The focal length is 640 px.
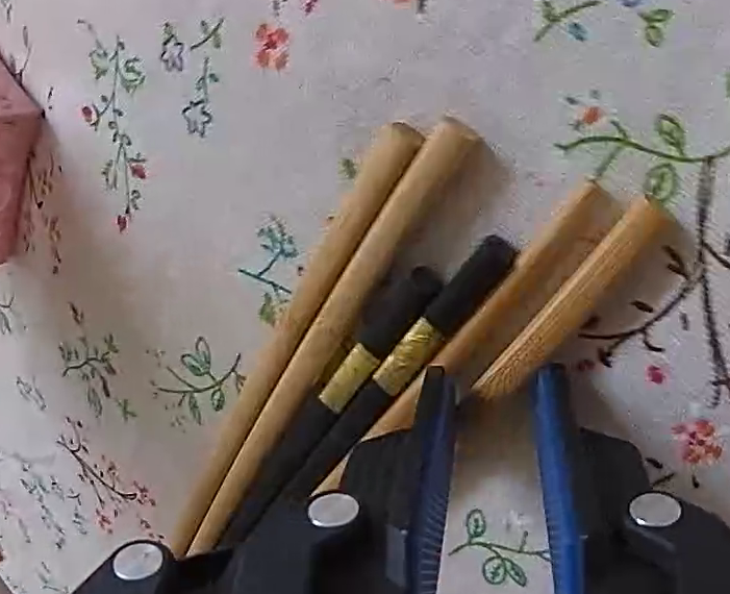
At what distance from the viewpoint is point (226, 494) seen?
0.580 feet

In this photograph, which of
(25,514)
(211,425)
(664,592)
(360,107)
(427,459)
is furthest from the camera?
(25,514)

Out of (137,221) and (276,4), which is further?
(137,221)

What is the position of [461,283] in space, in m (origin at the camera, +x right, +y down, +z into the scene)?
(0.018, -0.002, 0.122)

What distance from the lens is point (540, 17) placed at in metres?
0.103

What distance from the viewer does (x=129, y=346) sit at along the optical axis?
7.58 inches

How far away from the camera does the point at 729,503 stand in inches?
4.26

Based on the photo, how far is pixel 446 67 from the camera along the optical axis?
115 mm

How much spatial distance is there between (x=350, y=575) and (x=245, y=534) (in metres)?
0.115

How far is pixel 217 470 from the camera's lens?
0.178 m

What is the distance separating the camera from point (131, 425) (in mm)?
206

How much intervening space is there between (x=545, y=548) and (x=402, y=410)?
4.6 cm

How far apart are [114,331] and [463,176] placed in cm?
13.0

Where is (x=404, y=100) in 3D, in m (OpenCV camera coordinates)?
(0.007, -0.038, 0.121)

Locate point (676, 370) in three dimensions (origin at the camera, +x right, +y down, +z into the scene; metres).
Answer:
(0.056, 0.015, 0.108)

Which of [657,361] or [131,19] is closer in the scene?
[657,361]

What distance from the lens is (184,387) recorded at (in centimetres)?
18.2

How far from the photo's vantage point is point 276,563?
0.240 ft

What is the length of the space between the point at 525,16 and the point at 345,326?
0.074 metres

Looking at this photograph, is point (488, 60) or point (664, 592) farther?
point (488, 60)

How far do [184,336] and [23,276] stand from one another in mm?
97

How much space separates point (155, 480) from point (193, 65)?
136 millimetres

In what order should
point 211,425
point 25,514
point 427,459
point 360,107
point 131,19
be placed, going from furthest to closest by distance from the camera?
1. point 25,514
2. point 211,425
3. point 131,19
4. point 360,107
5. point 427,459
